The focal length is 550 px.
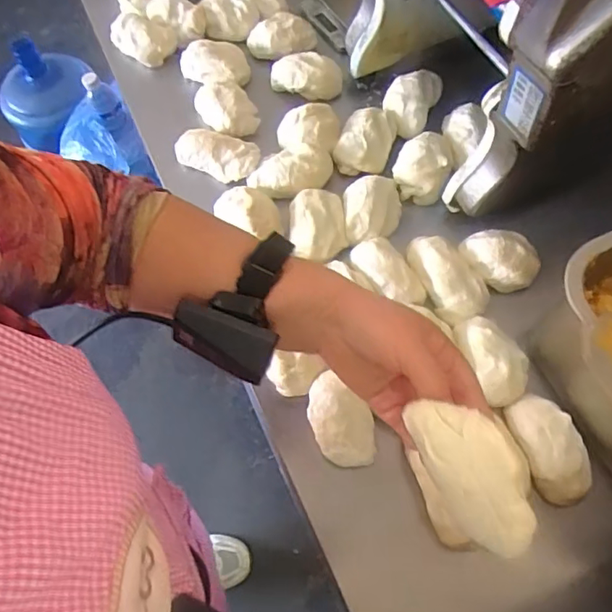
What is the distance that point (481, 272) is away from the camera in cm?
56.4

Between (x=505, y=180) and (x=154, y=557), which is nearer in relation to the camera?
(x=154, y=557)

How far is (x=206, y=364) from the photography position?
1.337 m

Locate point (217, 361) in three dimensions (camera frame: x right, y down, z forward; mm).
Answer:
(-58, 36, 359)

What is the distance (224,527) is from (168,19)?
40.03 inches

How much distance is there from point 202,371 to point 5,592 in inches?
44.51

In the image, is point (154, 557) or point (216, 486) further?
point (216, 486)

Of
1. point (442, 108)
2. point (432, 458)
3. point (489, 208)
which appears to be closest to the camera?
point (432, 458)

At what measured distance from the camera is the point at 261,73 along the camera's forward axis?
2.368ft

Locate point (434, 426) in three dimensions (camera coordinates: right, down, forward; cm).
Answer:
(7.8, 7.3, 33.9)

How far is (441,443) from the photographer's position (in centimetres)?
33.8

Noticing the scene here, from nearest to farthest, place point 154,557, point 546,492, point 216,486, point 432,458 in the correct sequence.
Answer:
point 154,557 → point 432,458 → point 546,492 → point 216,486

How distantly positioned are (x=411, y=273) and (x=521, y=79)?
0.209 meters

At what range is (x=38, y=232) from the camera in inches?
11.82

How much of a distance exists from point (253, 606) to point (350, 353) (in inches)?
39.37

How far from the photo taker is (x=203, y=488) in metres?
1.259

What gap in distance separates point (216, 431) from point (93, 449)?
1056mm

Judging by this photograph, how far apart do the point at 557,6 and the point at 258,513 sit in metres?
1.131

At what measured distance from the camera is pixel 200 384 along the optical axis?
4.343ft

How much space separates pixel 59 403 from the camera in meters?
0.265

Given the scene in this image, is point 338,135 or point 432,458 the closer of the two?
point 432,458

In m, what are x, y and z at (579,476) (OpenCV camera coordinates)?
(0.239, 0.148, 0.494)

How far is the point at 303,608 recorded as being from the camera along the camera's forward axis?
46.07 inches
